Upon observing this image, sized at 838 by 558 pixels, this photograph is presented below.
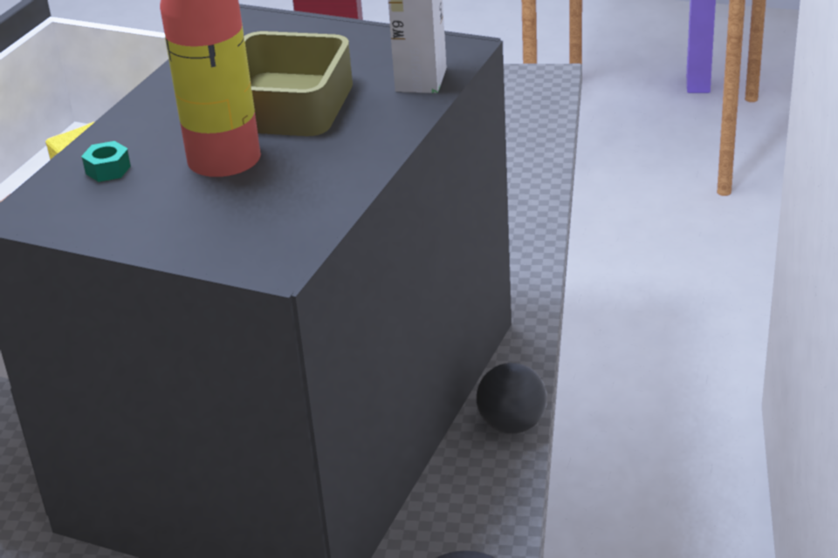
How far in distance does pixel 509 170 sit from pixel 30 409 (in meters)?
0.742

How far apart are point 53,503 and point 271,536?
0.734 feet

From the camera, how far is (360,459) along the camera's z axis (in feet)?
3.963

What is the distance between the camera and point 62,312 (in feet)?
3.749

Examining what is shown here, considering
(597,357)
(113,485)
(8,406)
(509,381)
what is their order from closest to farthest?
(113,485) < (509,381) < (8,406) < (597,357)

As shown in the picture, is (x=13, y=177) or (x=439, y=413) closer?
(x=439, y=413)

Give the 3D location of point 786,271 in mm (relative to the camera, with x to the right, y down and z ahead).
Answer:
(500, -10, 2008)

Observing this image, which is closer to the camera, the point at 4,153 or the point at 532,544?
the point at 532,544

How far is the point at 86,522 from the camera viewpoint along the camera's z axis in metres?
1.291

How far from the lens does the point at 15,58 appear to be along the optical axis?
148.2 cm

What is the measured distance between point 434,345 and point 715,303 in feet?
4.323

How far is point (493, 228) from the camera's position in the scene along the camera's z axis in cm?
141.8

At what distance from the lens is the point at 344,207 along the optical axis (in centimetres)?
112.8

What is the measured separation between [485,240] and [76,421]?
1.389 feet

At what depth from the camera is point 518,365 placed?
1373 mm

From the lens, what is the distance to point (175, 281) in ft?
3.515

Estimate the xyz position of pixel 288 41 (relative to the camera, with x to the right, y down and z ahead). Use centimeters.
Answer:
(-11.4, -20.8, 129.0)
